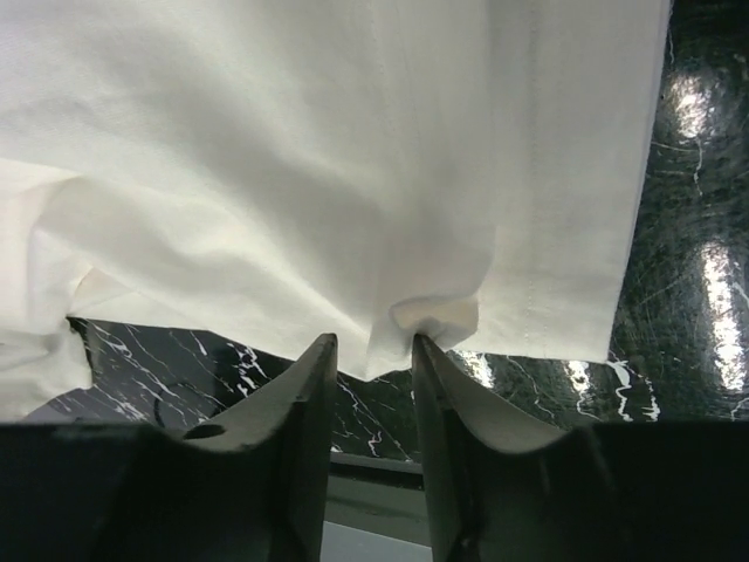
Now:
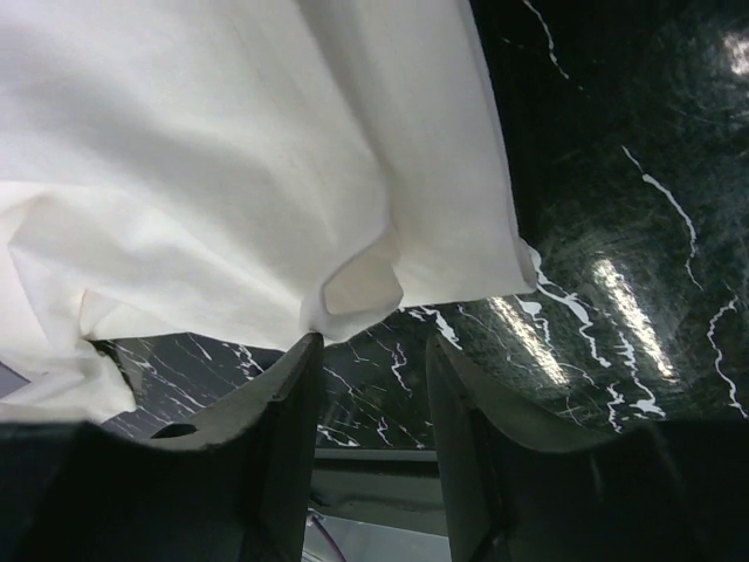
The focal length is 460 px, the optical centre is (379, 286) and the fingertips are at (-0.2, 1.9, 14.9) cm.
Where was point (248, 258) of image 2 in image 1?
[328, 284]
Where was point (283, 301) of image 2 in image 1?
[354, 328]
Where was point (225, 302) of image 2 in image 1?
[289, 321]
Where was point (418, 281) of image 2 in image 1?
[492, 333]
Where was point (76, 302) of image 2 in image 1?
[76, 282]
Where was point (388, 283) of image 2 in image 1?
[459, 329]
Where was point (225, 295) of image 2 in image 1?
[290, 314]
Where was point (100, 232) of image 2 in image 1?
[153, 231]
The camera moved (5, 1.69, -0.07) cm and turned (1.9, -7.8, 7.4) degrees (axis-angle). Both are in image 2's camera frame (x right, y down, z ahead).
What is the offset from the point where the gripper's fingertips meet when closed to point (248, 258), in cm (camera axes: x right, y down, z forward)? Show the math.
Match in image 1: (328, 284)
Lens distortion: small
With the camera's turn undone = (328, 284) rotated by (-1.9, 7.8, -7.4) degrees = (392, 302)
Parallax in x = 392 − 248 = 144 px
Pixels from centre = 392 − 379 = 13 px
Depth = (focal length × move right − pixels from centre × move ahead) ÷ parallax = (460 × 5 − 13 × (-0.07)) ÷ 144 = (2300 − (-0.91)) ÷ 144 = 2300.91 ÷ 144 = 16.0 cm
Right of the camera = (x − centre x) × depth ÷ focal length = (248 − 379) × 16.0 ÷ 460 = -4.6 cm
Down from the camera = (y − centre y) × depth ÷ focal length = (258 − 286) × 16.0 ÷ 460 = -1.0 cm
Offset = (right, down, depth) − fingertips = (-4.6, -1.0, 16.0) − (-0.2, 1.9, 14.9) = (-4.4, -2.9, 1.1) cm
If I closed now, would that point be between the fingertips? no
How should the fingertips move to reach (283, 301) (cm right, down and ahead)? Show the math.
Match in image 1: (354, 328)
Lens distortion: small
With the camera's turn undone = (354, 328) rotated by (-1.9, 7.8, -7.4) degrees = (423, 342)
Parallax in x = 423 − 283 = 140 px
Pixels from centre = 423 − 379 = 44 px
Depth = (focal length × move right − pixels from centre × move ahead) ÷ parallax = (460 × 5 − 44 × (-0.07)) ÷ 140 = (2300 − (-3.08)) ÷ 140 = 2303.08 ÷ 140 = 16.5 cm
Right of the camera = (x − centre x) × depth ÷ focal length = (283 − 379) × 16.5 ÷ 460 = -3.4 cm
Down from the camera = (y − centre y) × depth ÷ focal length = (301 − 286) × 16.5 ÷ 460 = 0.5 cm
Offset = (right, down, depth) − fingertips = (-3.4, 0.5, 16.5) − (-0.2, 1.9, 14.9) = (-3.2, -1.4, 1.6) cm
If I closed now, would that point be between the fingertips? no
